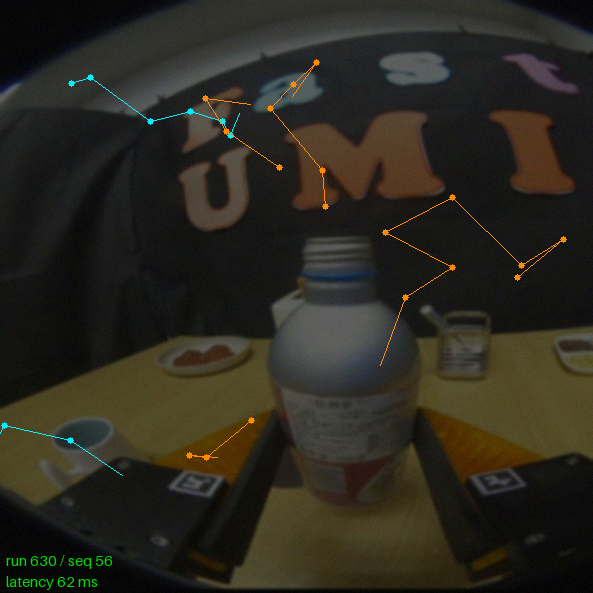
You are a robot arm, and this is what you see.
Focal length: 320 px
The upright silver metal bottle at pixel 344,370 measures 5.8 cm across.
